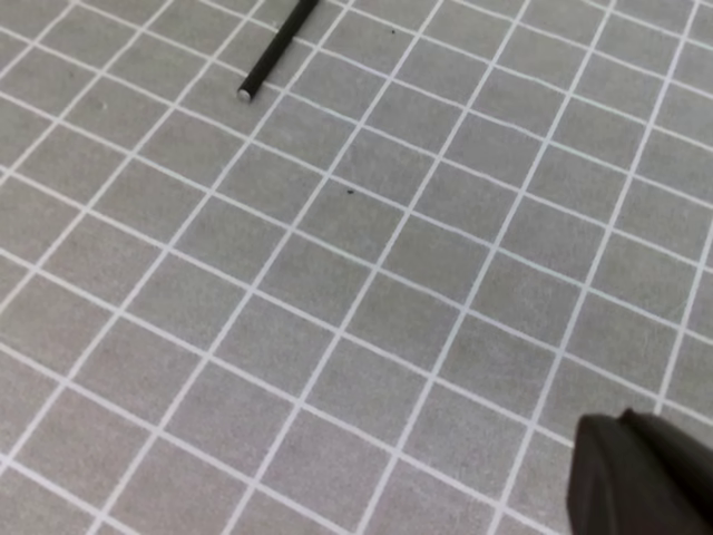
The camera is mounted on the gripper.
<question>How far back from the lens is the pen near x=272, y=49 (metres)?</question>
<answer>0.422 m.</answer>
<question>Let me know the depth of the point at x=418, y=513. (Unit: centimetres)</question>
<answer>30.9 cm.</answer>
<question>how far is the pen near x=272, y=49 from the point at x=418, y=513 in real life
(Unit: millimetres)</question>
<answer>285 mm.</answer>
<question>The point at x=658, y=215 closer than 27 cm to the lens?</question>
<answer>No.</answer>
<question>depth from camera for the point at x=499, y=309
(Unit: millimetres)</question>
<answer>357 mm.</answer>
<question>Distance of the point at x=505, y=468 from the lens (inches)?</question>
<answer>12.6 in.</answer>
